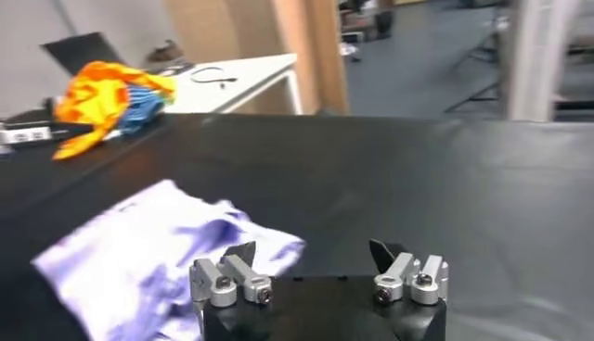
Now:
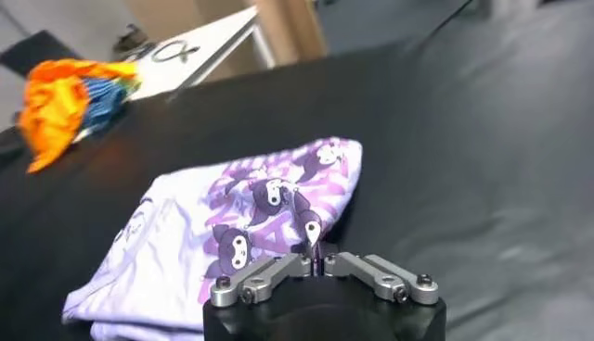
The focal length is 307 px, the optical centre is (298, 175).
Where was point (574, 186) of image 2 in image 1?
[490, 309]
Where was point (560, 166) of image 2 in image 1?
[483, 289]
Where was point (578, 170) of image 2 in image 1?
[495, 296]
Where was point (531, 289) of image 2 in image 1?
out of view
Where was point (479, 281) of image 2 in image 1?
out of view
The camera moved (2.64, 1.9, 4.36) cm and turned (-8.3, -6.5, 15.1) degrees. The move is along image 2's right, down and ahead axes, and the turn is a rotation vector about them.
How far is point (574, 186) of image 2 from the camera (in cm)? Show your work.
In image 1: (490, 309)
Lens distortion: small
With the camera's turn undone = (490, 309) rotated by (8.3, 6.5, -15.1) degrees = (557, 208)
Parallax in y = 208 - 186 = 22 px
Pixels from centre = 208 - 175 = 33 px
Depth = (focal length · move down - pixels from centre · move ahead) / parallax = (307 · 1.9 - 33 · 4.36) / 22 = (583.3 - 143.88) / 22 = 439.42 / 22 = 20.0 cm
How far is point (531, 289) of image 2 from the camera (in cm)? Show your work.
In image 1: out of view, so can't triangulate
Depth ≈ 16.7 cm
